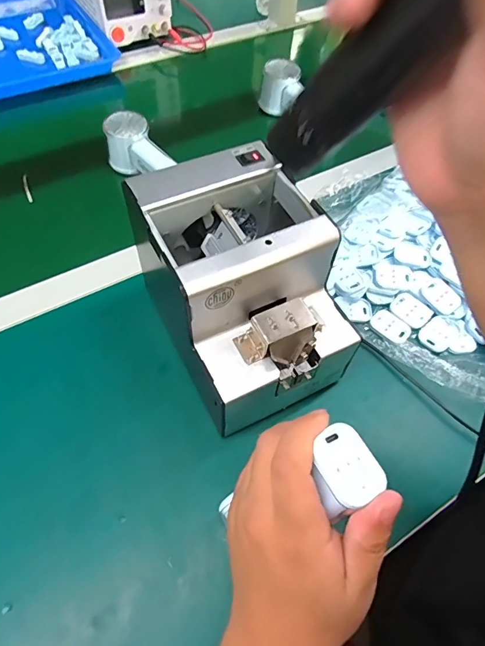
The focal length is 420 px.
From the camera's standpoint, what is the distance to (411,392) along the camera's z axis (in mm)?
396

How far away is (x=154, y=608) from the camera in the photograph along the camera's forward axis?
0.953 ft

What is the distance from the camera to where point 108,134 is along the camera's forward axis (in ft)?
1.75

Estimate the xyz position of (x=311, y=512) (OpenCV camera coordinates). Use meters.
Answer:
(0.032, 0.089, 0.197)

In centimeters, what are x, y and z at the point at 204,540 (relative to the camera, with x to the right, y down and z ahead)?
(-2.8, 16.5, 31.7)

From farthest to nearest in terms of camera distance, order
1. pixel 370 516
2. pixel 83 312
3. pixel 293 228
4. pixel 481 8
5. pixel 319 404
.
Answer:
1. pixel 83 312
2. pixel 319 404
3. pixel 293 228
4. pixel 370 516
5. pixel 481 8

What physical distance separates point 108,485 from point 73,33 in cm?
83.7

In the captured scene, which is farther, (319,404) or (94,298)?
(94,298)

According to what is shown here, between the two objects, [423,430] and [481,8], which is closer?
[481,8]

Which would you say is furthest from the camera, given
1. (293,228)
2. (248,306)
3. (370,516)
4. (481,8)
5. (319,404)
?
(319,404)

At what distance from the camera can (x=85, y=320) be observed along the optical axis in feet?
1.39

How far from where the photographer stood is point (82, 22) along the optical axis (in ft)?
2.64

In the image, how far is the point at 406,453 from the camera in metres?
0.36

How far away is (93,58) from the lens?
2.442 ft

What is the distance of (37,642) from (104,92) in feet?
2.67

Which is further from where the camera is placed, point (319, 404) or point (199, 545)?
point (319, 404)

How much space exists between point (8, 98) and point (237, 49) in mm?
423

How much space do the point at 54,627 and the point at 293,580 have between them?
195mm

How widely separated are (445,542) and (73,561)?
15.84 inches

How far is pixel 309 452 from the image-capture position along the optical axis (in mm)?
202

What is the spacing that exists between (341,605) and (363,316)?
290 mm

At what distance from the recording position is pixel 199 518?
0.33 meters

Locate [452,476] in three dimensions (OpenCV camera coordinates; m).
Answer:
(0.175, 0.128, 0.348)
